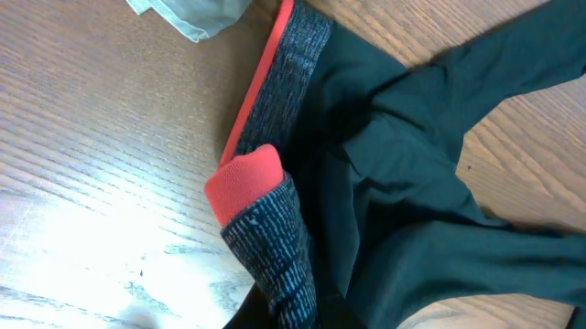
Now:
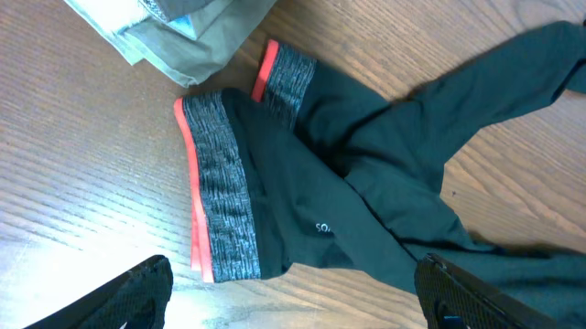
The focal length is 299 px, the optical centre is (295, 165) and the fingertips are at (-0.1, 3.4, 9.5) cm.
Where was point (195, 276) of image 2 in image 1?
[203, 240]
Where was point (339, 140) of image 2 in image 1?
[353, 108]
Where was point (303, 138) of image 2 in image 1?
[315, 105]
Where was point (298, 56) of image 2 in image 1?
[314, 14]
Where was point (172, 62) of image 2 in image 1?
[182, 12]
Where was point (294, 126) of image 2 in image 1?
[305, 91]
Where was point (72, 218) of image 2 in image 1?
[78, 175]
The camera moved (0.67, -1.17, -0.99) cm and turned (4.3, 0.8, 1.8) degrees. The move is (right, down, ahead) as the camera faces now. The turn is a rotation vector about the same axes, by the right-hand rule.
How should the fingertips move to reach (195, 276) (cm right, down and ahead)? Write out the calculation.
In image 1: (203, 240)
Lens distortion: small
With the camera's turn undone = (203, 240) rotated by (-4.3, -0.8, -1.8) degrees = (199, 268)
Parallax in y = 268 - 276 = -8 px, too small to triangulate
Depth by eye: about 25.1 cm
Right of the camera: about -8.5 cm
Down from the camera: about 9.5 cm
Offset = (right, down, depth) - fingertips = (-8.5, 9.5, 25.1) - (-0.1, 3.4, 9.5) = (-8.4, 6.1, 15.6) cm
Between the fingers? no
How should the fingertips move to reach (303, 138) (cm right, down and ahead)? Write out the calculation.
In image 1: (315, 105)
Lens distortion: small, but the point shifts too little to triangulate reliably
Depth by eye: about 27.3 cm
Right of the camera = (x - centre x) * depth / focal length = (303 - 295) * 27.3 / 299 = 0.7 cm
Down from the camera = (y - centre y) * depth / focal length = (138 - 165) * 27.3 / 299 = -2.5 cm
Offset = (right, down, depth) - fingertips = (0.7, -2.5, 27.3) - (-0.1, 3.4, 9.5) = (0.8, -5.9, 17.8) cm
Between the fingers? no
